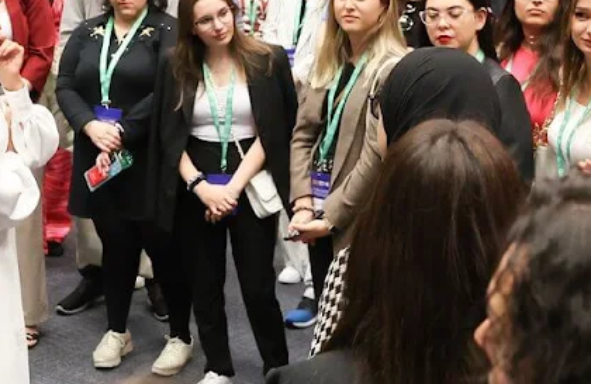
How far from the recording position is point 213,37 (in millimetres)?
3802

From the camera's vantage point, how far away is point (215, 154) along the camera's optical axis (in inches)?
152

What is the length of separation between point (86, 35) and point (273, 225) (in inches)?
42.1

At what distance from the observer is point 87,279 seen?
4.94 m

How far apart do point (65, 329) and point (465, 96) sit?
99.4 inches

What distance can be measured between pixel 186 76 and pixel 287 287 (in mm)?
1687

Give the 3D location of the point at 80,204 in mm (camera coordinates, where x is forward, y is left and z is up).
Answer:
(4286, 845, -49)

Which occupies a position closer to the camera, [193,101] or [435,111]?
[435,111]

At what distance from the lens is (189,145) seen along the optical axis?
390 centimetres

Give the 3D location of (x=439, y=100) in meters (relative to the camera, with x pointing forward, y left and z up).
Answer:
(2.75, -0.36, 0.23)

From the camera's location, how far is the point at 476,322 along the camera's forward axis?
1434 millimetres

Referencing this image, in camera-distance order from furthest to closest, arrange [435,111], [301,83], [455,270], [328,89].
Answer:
[301,83], [328,89], [435,111], [455,270]

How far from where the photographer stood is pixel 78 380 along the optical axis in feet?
13.7

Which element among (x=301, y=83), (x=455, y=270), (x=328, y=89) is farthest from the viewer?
(x=301, y=83)

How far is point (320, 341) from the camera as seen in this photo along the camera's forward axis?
2.16 meters

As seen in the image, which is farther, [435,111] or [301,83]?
[301,83]

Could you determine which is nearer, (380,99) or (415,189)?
(415,189)

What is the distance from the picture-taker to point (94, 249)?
4.88 metres

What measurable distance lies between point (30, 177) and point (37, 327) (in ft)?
5.63

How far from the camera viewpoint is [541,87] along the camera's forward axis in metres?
3.73

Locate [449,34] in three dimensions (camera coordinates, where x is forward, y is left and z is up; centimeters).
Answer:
(371, -51, 53)

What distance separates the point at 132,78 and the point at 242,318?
1296mm

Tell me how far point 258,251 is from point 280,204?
0.18 meters
